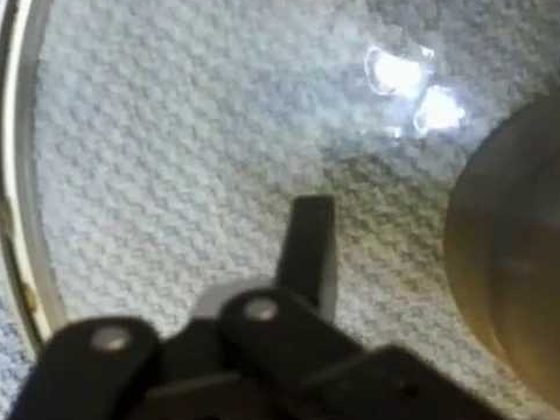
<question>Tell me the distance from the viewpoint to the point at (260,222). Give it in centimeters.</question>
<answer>I'd say 20.1 centimeters.</answer>
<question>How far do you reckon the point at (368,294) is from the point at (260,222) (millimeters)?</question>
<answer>Just about 31 millimeters.</answer>
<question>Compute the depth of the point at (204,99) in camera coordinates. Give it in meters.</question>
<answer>Close to 0.193 meters.</answer>
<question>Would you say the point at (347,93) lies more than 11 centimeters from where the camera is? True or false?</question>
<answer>True</answer>
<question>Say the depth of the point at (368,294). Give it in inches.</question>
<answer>Somewhere near 8.0 inches.</answer>
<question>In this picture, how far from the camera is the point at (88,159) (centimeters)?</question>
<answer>I'd say 20.2 centimeters.</answer>
